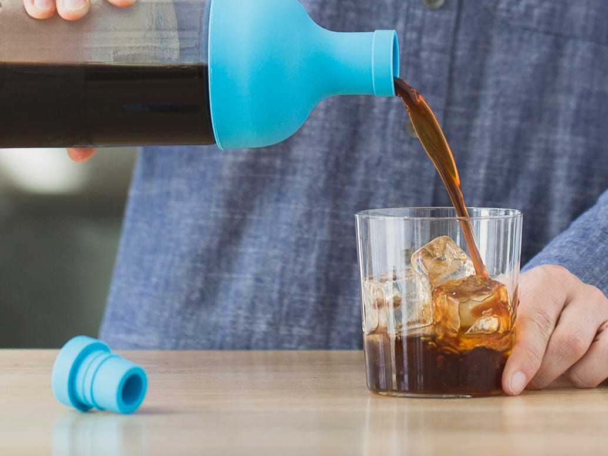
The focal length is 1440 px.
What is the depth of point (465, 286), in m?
0.710
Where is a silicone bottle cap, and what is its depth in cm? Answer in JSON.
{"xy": [97, 378], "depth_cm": 68.8}
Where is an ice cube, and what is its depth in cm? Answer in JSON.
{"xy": [472, 307], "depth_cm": 70.6}
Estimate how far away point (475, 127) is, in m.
1.041
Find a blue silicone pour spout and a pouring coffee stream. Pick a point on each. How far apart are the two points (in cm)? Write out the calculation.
Blue silicone pour spout: pixel (283, 63), depth ≈ 70.0 cm
Pouring coffee stream: pixel (439, 160), depth ≈ 77.0 cm
Gap across the image ≈ 9.5 cm
Depth gap = 77.0 − 70.0 = 7.0 cm
Total distance = √(gap across the image² + depth gap²) = √(9.5² + 7.0²) = 11.8 cm
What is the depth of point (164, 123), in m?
0.729
